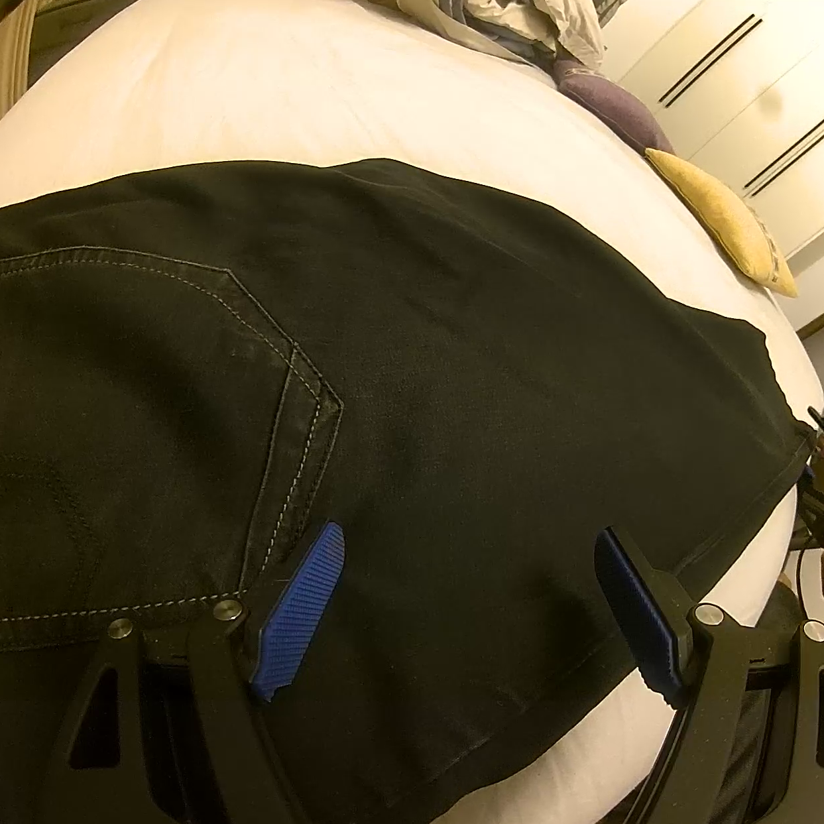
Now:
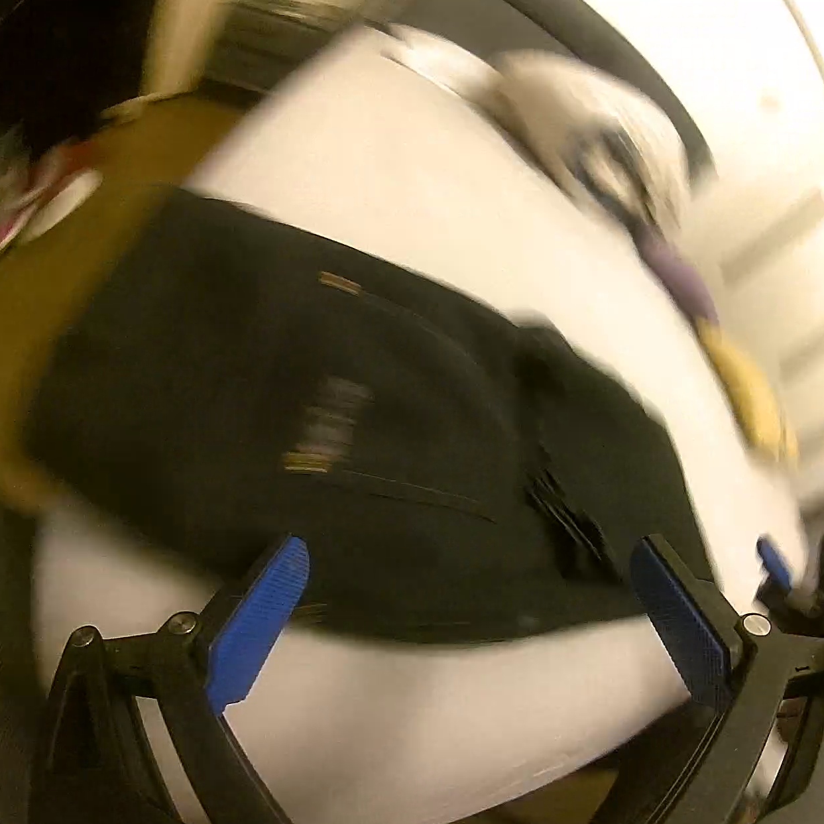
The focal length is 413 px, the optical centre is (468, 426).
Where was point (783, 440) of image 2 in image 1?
[777, 270]
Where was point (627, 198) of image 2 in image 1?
[529, 33]
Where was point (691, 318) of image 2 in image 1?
[639, 147]
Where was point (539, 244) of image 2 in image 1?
[403, 86]
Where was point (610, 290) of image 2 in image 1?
[522, 120]
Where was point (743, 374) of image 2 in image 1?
[715, 200]
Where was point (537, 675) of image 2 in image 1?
hidden
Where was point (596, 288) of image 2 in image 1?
[498, 120]
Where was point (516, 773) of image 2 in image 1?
out of view
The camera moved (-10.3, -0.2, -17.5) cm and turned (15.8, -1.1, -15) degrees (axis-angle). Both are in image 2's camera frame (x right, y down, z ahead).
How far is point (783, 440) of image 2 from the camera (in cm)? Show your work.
Same point in image 1: (777, 270)
Lens distortion: too large to triangulate
Depth by eye ≈ 104.7 cm
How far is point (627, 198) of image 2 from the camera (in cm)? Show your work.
Same point in image 1: (529, 33)
Lens distortion: too large to triangulate
Depth by eye ≈ 116.0 cm
